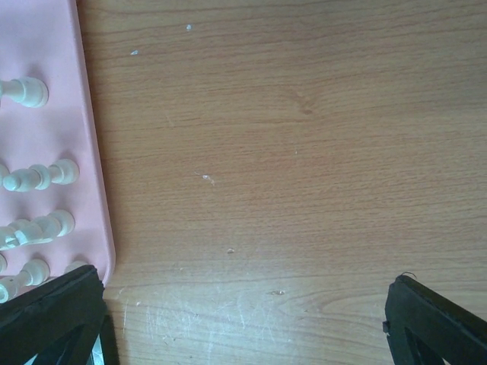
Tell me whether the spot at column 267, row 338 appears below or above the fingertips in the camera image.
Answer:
The spot at column 267, row 338 appears below the fingertips in the camera image.
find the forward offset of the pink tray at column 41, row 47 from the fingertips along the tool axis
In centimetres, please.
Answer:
12.4 cm forward.
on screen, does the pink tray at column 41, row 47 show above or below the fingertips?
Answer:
In the frame, the pink tray at column 41, row 47 is above the fingertips.
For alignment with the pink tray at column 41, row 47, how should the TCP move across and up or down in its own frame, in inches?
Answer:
Shift 5.0 in left and 2.7 in up.
